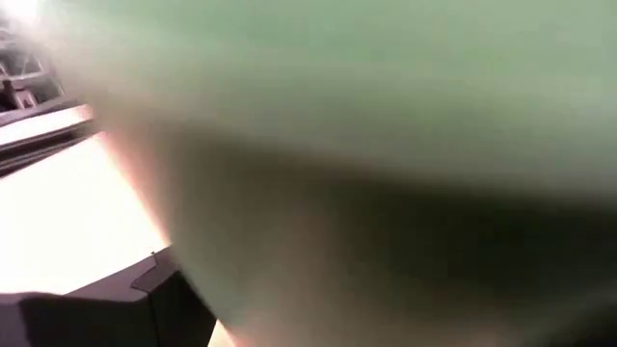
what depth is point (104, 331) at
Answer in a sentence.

From where the picture was taken, point (104, 331) is about 4.8 centimetres away.

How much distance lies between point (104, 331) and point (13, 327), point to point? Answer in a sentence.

The estimated distance from point (13, 327) to point (104, 331) is 1.4 centimetres.

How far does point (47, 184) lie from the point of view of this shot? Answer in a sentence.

From the viewpoint of this photo, point (47, 184) is 19.0 centimetres away.

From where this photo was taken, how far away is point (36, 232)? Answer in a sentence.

The photo places point (36, 232) at a depth of 16.3 centimetres.

